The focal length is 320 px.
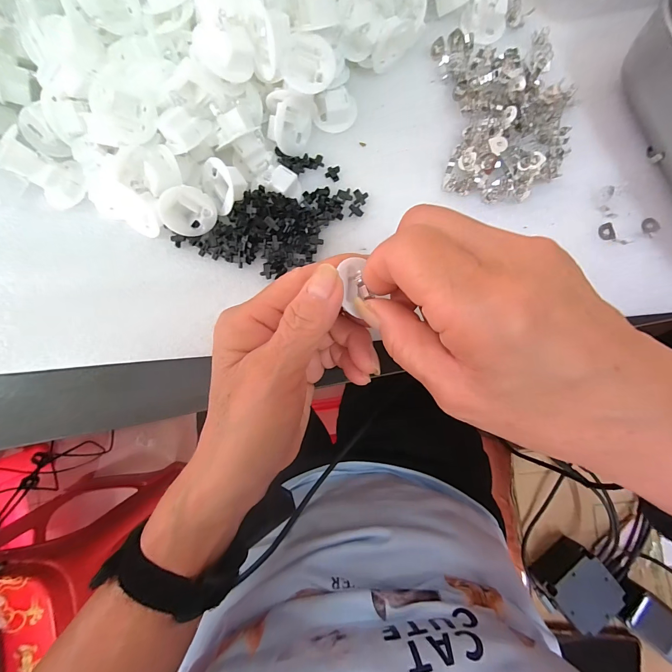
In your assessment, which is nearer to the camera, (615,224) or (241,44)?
(241,44)

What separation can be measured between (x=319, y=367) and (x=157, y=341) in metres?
0.110

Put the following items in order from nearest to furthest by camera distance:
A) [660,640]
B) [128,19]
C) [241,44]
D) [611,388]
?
[611,388], [241,44], [128,19], [660,640]

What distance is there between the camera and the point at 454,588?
0.239m

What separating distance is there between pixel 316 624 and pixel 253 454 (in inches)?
6.22

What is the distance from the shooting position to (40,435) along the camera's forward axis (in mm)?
214

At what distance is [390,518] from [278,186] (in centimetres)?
27.1

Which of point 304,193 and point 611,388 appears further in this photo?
point 304,193

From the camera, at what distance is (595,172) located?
22.6cm

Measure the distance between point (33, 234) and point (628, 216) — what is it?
0.403m

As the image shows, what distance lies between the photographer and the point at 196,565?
16.6 cm

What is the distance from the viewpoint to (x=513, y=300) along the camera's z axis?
0.309 feet

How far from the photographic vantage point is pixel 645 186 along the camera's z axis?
0.740 feet

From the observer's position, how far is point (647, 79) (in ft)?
0.681

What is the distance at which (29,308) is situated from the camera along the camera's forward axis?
8.28 inches

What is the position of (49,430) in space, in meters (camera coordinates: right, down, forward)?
(-0.190, 0.063, 0.214)

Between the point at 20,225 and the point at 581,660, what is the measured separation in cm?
80.9

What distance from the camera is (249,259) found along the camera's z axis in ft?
0.697

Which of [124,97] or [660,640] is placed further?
[660,640]

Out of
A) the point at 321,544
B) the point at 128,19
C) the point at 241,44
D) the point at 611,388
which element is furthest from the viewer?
the point at 321,544

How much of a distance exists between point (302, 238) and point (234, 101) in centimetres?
9.1

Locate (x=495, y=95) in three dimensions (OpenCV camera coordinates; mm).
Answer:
(110, -165, 221)

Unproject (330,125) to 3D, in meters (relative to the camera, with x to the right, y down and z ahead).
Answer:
(-0.004, -0.146, 0.224)
